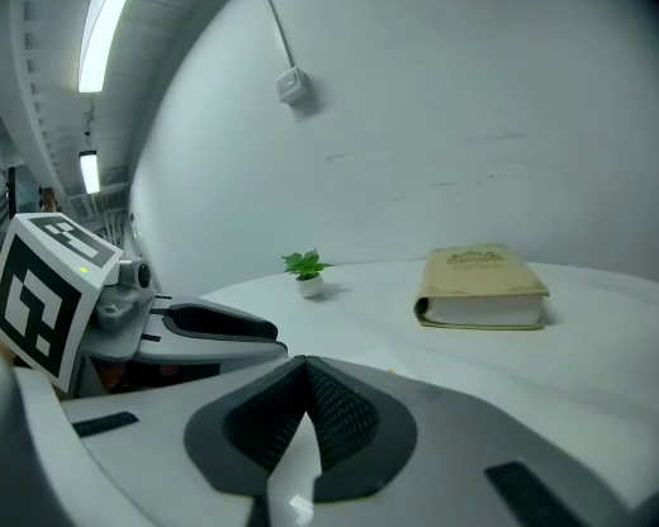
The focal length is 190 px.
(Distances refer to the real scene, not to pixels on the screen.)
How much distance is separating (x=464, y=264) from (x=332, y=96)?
0.552 m

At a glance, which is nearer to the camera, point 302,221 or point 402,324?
point 402,324

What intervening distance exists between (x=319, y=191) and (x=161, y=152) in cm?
165.1

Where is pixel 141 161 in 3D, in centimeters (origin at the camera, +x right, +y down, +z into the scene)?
(-225.5, -128.2, 153.9)

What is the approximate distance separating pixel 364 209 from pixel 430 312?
36.9cm

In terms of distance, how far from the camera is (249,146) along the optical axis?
2.174 feet

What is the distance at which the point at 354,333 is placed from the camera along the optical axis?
0.267 metres

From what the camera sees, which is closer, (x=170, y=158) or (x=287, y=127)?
(x=287, y=127)

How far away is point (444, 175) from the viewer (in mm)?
408

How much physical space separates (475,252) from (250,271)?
0.888 meters

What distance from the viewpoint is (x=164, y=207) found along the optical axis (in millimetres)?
1363

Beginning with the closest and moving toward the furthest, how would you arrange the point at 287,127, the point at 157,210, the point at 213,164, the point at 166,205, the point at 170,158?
1. the point at 287,127
2. the point at 213,164
3. the point at 170,158
4. the point at 166,205
5. the point at 157,210

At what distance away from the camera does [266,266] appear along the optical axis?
0.822 meters

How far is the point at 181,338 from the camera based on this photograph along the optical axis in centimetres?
8.6

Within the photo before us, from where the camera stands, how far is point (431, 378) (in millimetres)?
165

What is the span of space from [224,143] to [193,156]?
14.58 inches

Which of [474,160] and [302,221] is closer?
[474,160]

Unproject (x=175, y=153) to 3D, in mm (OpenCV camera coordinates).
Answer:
(-1074, -798, 1007)

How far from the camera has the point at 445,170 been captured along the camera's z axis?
403 mm

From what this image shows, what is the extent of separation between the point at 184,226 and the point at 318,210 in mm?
1223

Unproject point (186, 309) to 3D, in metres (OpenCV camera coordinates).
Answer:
(-0.120, 0.040, 0.135)

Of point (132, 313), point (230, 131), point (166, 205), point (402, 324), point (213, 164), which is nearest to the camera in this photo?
point (132, 313)

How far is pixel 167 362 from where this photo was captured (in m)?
0.068
